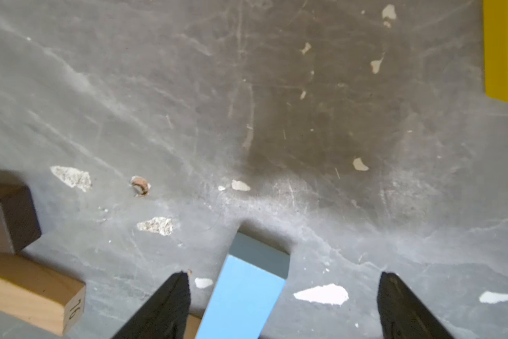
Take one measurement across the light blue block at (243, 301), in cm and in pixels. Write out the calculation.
True span ≈ 2.8 cm
Opposite edges: (214, 288), (269, 313)
Span in pixels = √((269 - 214)² + (313 - 288)²) = 60 px
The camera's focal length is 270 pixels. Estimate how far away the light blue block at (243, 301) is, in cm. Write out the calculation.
Depth = focal length × true span / span in pixels = 270 × 2.8 / 60 = 12.6 cm
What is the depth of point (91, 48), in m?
0.12
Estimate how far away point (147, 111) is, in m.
0.12
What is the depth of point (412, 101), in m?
0.10
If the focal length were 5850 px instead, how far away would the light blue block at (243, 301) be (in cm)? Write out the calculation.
Depth = focal length × true span / span in pixels = 5850 × 2.8 / 60 = 273.0 cm
